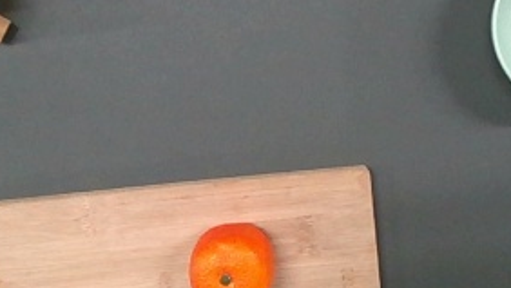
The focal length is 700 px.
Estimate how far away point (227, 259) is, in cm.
53.7
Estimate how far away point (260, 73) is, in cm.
59.1
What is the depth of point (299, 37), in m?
0.588
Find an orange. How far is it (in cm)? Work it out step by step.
Location: (234, 267)
Opposite edges: (189, 268), (274, 268)
Size in pixels = 274 - 189 = 85 px
Physical size ≈ 6.6 cm
Distance from the camera = focal length · physical size / size in pixels = 700 · 6.6 / 85 = 54.4 cm
